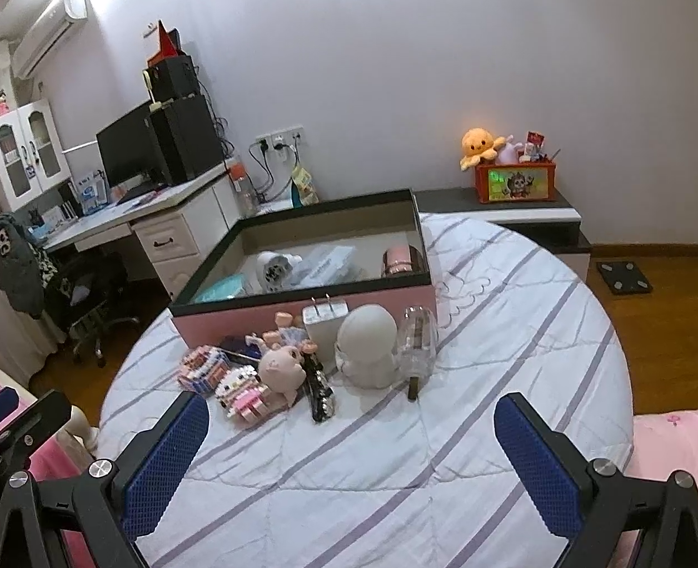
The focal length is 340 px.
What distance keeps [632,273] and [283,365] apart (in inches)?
69.80

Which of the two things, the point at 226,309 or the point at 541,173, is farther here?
the point at 541,173

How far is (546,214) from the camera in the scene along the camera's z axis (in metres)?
1.11

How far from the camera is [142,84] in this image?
1.41m

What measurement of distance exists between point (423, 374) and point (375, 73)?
54.67 inches

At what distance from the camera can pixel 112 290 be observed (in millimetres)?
1673

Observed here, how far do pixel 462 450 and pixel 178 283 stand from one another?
1469 millimetres

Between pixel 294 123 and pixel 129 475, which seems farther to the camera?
pixel 294 123

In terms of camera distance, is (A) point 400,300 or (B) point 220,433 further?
(A) point 400,300

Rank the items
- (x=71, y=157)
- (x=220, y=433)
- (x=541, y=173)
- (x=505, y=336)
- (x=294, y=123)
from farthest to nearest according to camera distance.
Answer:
(x=71, y=157), (x=294, y=123), (x=541, y=173), (x=505, y=336), (x=220, y=433)

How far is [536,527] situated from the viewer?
141mm

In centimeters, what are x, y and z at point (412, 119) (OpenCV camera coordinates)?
(27.2, -71.1, 134.2)

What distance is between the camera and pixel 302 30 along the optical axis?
1188 mm

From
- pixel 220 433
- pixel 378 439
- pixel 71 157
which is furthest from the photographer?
pixel 71 157

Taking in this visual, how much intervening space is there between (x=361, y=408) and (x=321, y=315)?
0.283ft

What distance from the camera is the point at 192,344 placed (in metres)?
0.36

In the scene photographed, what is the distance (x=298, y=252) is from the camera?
504 millimetres

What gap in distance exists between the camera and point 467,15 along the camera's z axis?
1025mm

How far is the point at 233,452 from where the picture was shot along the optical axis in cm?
23.8

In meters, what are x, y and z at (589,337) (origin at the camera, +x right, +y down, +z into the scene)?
(0.216, 0.046, 0.249)

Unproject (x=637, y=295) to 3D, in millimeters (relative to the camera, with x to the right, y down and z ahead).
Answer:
(1327, 32, 1166)

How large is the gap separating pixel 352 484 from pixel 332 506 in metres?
0.02

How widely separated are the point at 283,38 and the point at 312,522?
1645 millimetres
